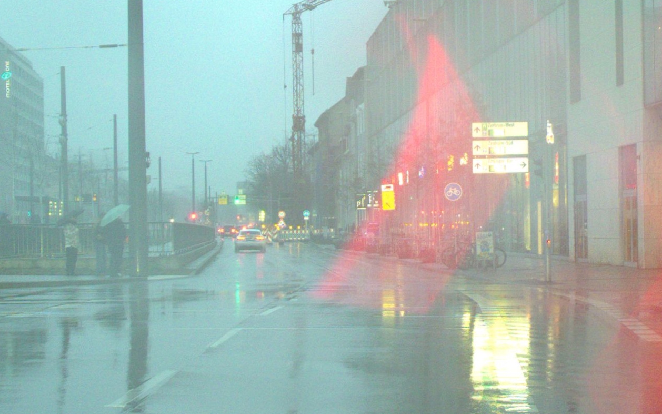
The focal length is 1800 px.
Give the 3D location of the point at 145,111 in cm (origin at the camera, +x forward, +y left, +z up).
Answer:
(4572, 469, 239)

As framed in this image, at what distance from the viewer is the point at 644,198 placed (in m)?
56.3

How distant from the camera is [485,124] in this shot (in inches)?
2440

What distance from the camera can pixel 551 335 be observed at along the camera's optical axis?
186ft

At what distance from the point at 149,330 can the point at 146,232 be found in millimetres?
2452

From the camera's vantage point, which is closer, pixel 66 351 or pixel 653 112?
pixel 66 351

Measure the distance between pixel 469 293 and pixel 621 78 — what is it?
8.18 m

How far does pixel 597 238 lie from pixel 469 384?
607 cm

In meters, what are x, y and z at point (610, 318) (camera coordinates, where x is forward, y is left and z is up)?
(56.24, -8.72, -3.46)

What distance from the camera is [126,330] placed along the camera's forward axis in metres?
44.5

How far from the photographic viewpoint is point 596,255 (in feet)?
185

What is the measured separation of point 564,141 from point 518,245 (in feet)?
11.5

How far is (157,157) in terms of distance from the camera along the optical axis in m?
45.7

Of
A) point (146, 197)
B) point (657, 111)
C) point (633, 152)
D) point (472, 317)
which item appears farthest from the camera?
point (472, 317)

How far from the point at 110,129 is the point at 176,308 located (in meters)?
13.8

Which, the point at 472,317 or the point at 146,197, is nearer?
the point at 146,197

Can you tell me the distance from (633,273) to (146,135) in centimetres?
1795

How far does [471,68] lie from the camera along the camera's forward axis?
5665 cm

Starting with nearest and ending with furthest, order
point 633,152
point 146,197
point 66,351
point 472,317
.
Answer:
point 66,351 → point 146,197 → point 633,152 → point 472,317

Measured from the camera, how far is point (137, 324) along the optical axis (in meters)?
44.5

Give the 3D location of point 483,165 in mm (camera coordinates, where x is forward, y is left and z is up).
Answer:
(62377, -5295, 1426)

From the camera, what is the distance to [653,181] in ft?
184

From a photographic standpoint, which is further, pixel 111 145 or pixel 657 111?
pixel 657 111
